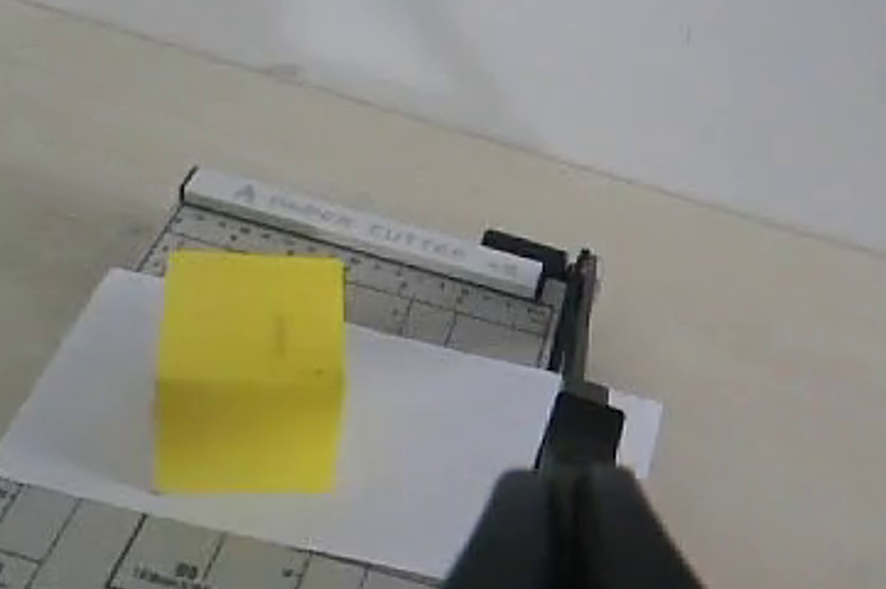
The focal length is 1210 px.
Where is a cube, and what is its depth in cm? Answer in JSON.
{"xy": [251, 369], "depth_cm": 39.8}
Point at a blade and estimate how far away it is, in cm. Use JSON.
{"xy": [577, 337], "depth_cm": 51.0}
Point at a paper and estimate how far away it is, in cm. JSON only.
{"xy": [443, 442], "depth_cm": 46.6}
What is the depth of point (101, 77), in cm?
65.8
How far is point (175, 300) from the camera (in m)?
0.413
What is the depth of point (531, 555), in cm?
9.7
